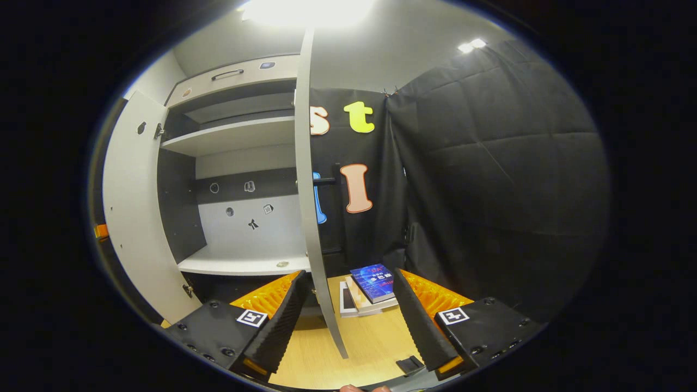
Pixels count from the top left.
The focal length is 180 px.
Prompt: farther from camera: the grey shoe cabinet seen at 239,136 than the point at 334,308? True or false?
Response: False

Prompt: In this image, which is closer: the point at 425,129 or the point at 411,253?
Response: point at 425,129

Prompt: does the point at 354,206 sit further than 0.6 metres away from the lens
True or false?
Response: True

